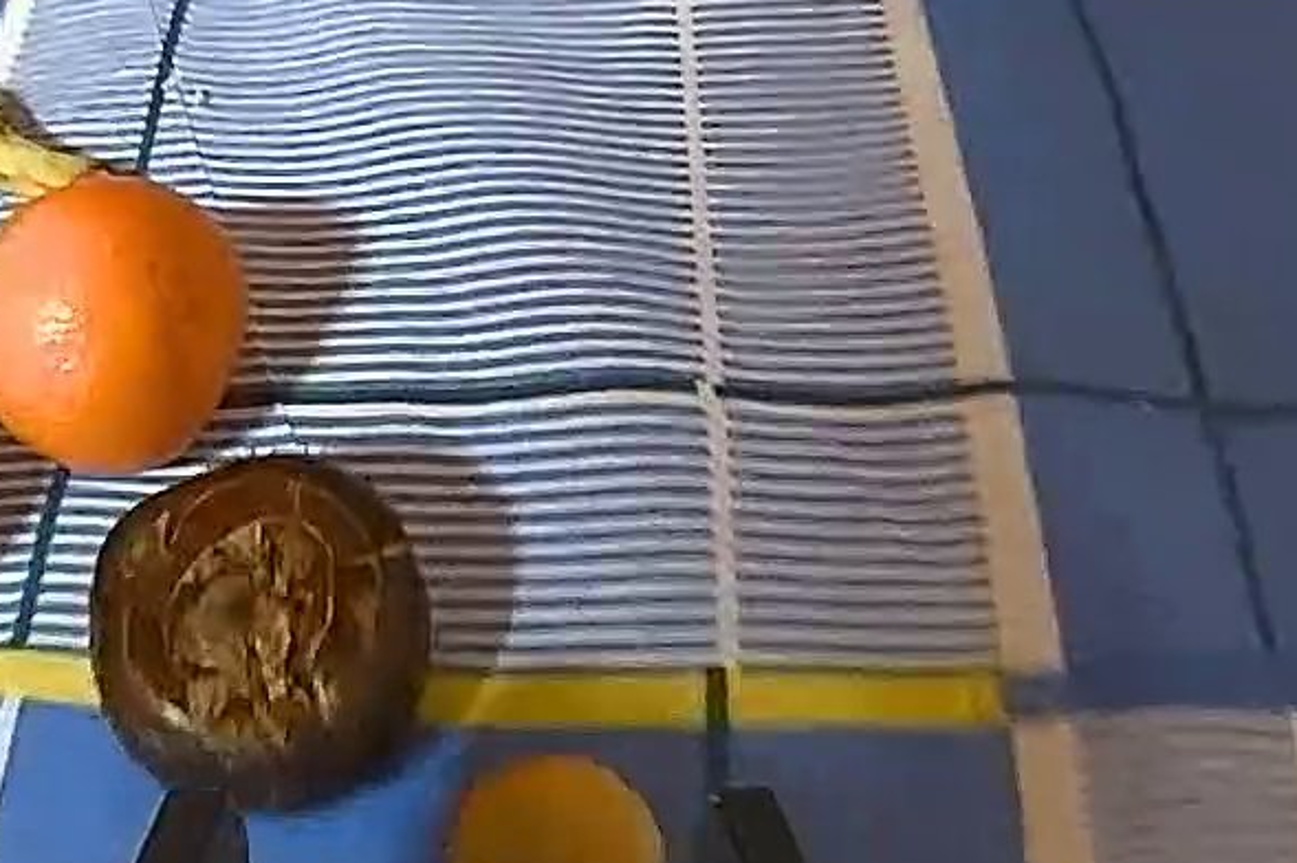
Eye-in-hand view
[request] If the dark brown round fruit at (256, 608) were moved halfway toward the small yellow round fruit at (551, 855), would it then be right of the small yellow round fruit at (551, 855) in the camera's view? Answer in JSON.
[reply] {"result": "no"}
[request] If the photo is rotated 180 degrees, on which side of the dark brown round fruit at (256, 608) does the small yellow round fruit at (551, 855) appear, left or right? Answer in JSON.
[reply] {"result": "left"}
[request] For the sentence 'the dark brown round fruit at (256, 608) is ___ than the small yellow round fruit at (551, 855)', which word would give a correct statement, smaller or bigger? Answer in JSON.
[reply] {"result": "bigger"}
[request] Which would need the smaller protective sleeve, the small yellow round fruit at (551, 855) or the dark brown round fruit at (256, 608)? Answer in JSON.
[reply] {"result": "the small yellow round fruit"}
